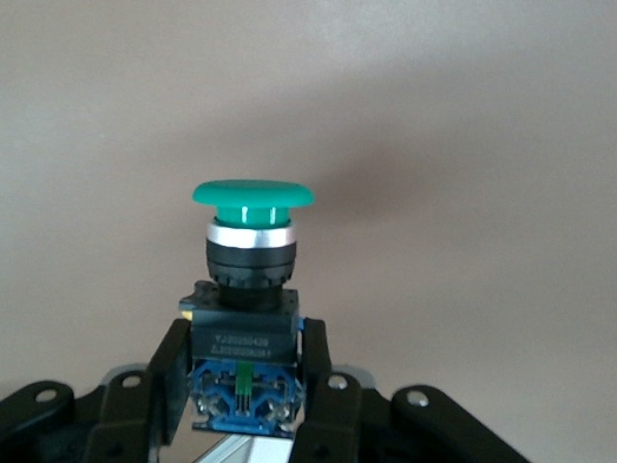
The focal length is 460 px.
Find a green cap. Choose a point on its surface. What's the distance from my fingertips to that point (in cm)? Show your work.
Where the fingertips would meet: pixel (250, 347), depth: about 16.4 cm
Green cap: pixel (249, 203), depth: about 14.7 cm
Ahead = object depth - fingertip depth = 14.7 - 16.4 = -1.7 cm
Right of the fingertips: about 0.1 cm
Down from the fingertips: about -5.3 cm
Distance = sqrt(ahead^2 + right^2 + down^2) = sqrt((-1.7)^2 + 0.1^2 + (-5.3)^2) = 5.6 cm
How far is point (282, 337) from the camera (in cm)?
14.0
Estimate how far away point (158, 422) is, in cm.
11.7
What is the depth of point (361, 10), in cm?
36.8
